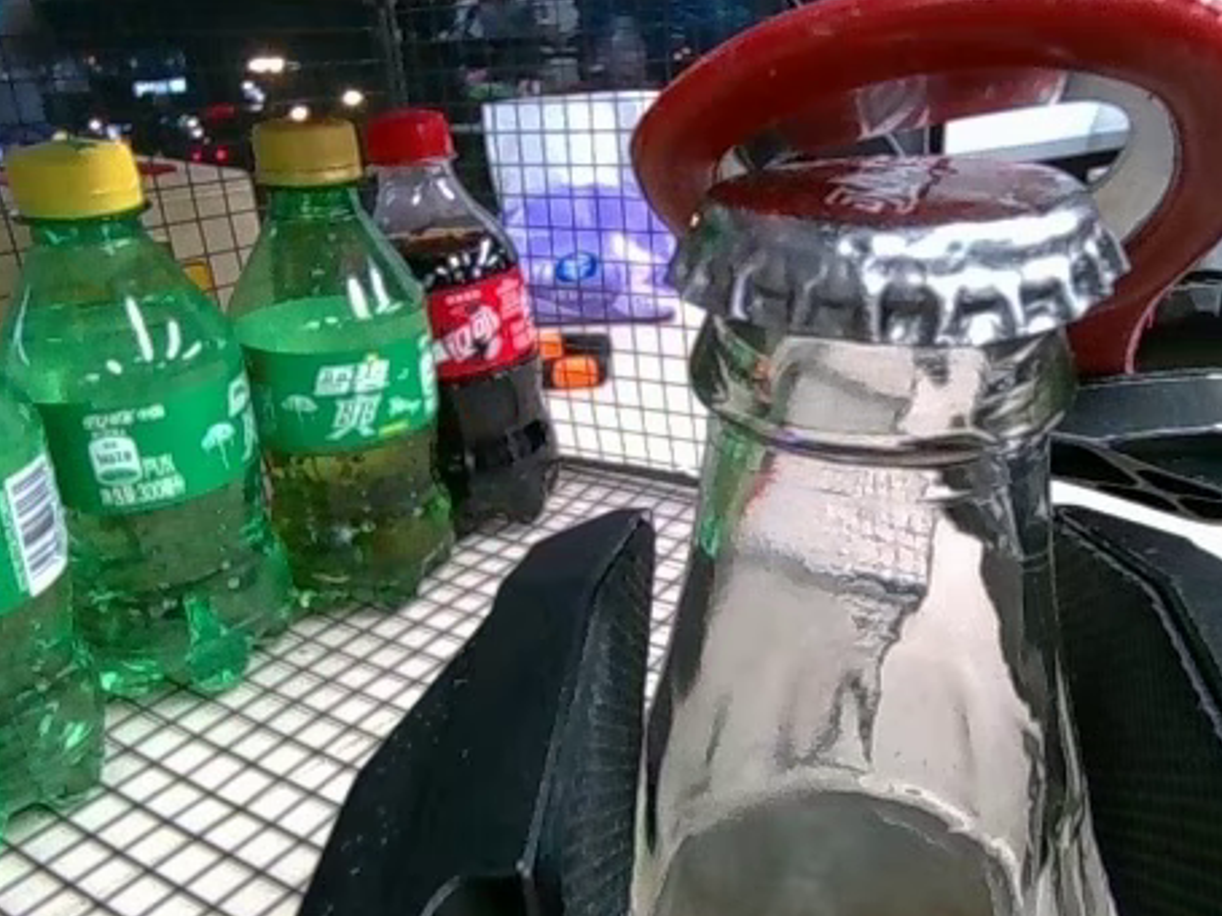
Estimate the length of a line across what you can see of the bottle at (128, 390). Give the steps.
Actual size ≈ 16.0 cm
Edges: (50, 143), (222, 689)
Size in pixels = √((222 - 50)² + (689 - 143)²) = 572 px
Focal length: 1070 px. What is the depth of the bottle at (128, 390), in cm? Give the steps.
Distance from the camera = focal length · actual size / size in pixels = 1070 · 16.0 / 572 = 29.9 cm
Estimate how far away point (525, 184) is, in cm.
66.3
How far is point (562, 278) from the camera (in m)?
0.653
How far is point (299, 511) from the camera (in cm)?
33.9
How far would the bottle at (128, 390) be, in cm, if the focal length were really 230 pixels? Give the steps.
Distance from the camera = focal length · actual size / size in pixels = 230 · 16.0 / 572 = 6.4 cm
